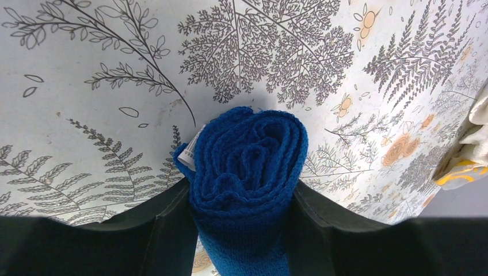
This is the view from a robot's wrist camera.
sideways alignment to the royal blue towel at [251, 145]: Right by 6 millimetres.
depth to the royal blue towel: 120 millimetres.
